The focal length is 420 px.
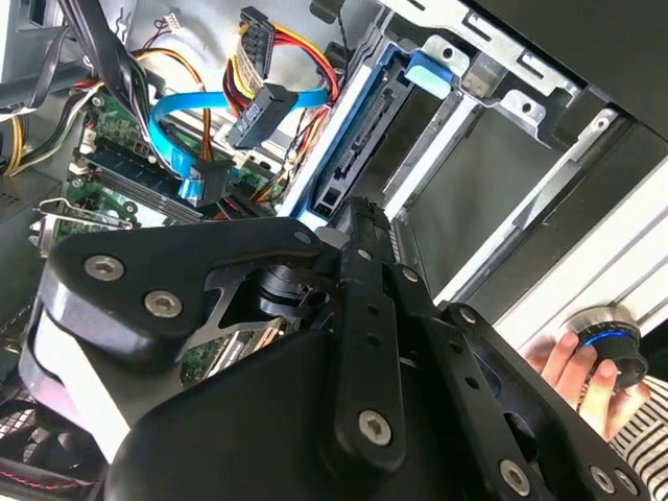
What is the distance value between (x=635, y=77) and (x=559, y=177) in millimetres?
39

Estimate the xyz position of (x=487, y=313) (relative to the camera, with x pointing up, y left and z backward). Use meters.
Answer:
(-0.028, -0.068, -0.180)

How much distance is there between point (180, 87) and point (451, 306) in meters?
0.262

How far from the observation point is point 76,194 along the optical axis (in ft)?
1.078

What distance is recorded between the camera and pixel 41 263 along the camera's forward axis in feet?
1.213

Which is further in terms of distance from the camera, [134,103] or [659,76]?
[134,103]

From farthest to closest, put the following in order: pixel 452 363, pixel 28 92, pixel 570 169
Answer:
pixel 28 92 > pixel 570 169 > pixel 452 363

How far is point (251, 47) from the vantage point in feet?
0.543

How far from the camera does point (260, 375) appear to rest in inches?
2.76

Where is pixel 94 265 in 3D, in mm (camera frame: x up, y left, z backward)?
(-3, 41, -71)

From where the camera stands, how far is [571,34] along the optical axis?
12.4 centimetres

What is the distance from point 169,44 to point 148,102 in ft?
0.261

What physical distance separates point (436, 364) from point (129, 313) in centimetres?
6.0

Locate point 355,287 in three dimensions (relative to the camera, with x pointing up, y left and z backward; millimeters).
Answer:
(-9, -5, -96)

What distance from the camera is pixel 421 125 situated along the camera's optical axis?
0.526 feet

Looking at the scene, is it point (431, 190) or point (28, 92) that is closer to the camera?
point (28, 92)

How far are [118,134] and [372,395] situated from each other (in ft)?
1.008

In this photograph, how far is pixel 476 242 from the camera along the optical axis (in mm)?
222

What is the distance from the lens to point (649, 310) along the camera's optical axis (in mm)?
395

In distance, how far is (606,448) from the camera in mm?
88

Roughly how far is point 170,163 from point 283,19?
180mm

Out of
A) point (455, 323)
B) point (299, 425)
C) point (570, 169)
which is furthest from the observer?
point (570, 169)

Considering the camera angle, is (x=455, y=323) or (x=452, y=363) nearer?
(x=452, y=363)
